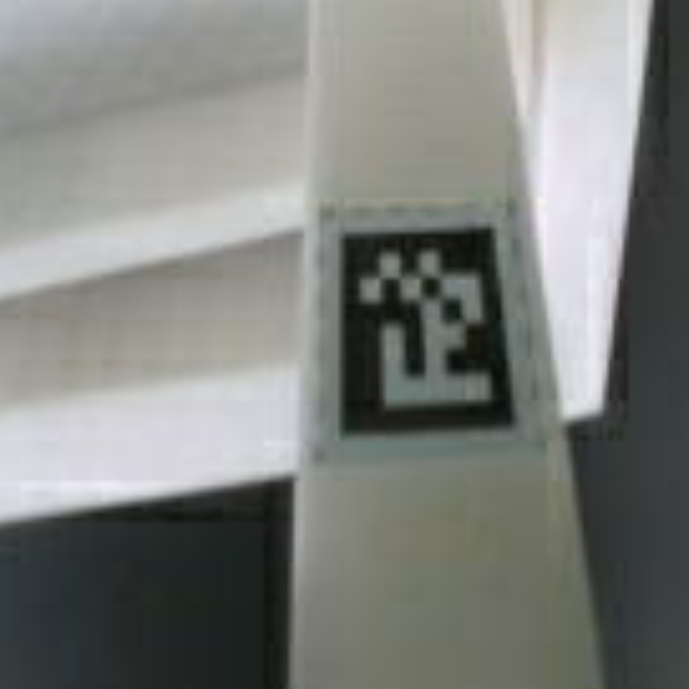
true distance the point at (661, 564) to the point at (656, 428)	38 millimeters.
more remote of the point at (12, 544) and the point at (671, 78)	The point at (12, 544).
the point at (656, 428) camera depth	243 millimeters.
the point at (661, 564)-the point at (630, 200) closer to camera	The point at (630, 200).
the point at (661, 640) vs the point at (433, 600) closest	The point at (433, 600).
